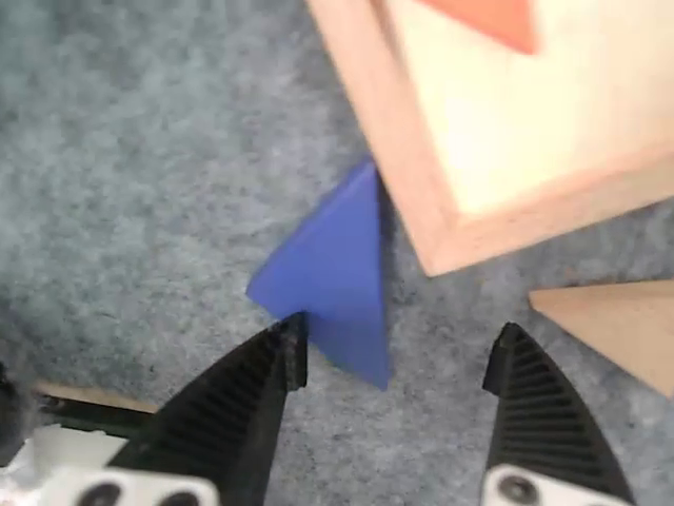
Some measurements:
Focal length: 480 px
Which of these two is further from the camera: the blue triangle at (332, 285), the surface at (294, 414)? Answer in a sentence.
Comparing how far the blue triangle at (332, 285) and the surface at (294, 414) are from the camera, the farther is the surface at (294, 414).
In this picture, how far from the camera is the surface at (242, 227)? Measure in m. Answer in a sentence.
The distance from the camera to the surface at (242, 227) is 0.117 metres.
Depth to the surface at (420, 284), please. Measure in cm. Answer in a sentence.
From the lens, the surface at (420, 284) is about 12.2 centimetres away.
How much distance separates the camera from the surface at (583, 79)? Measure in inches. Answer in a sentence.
The surface at (583, 79) appears at a camera distance of 3.7 inches.
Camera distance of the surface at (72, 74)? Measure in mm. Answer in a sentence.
The surface at (72, 74) appears at a camera distance of 100 millimetres.
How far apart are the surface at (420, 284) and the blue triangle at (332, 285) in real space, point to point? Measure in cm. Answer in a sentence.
The distance of the surface at (420, 284) from the blue triangle at (332, 285) is about 2.3 centimetres.
